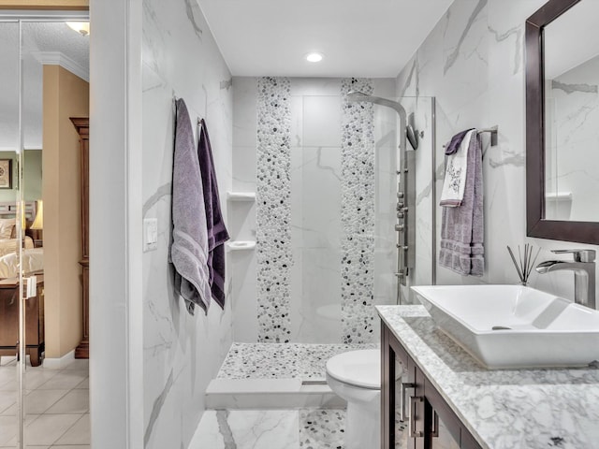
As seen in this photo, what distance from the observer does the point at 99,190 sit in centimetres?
130

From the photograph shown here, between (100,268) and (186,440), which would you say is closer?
(100,268)

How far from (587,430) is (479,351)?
25cm

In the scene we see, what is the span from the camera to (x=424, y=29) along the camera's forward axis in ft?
7.99

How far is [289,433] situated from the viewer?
211 centimetres

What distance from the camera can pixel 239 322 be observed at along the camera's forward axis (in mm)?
3115

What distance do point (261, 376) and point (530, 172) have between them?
2071mm

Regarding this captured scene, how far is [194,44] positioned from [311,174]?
3.57 ft

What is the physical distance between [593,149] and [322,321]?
1921 mm

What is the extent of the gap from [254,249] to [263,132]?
987 millimetres

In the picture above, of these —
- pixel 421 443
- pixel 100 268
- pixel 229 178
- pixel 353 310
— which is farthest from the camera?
pixel 229 178

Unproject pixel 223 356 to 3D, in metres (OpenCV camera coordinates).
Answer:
(-0.59, 1.02, 2.80)

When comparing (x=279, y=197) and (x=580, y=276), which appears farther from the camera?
(x=279, y=197)

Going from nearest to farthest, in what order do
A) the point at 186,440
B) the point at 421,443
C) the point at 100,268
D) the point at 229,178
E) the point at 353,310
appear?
the point at 421,443, the point at 100,268, the point at 186,440, the point at 353,310, the point at 229,178

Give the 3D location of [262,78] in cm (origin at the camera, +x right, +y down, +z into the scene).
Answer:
(-33, -129, 321)

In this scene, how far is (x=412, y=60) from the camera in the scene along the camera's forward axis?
2.84m

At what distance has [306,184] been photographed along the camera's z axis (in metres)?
2.62

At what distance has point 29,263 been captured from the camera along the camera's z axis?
64.6 inches

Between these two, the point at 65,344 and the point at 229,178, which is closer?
the point at 65,344

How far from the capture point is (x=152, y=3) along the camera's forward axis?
4.84 feet

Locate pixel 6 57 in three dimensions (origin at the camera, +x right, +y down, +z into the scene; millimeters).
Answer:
(-1319, -751, 1640)

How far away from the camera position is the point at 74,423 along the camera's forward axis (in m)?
1.66

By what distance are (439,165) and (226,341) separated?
2.05 meters
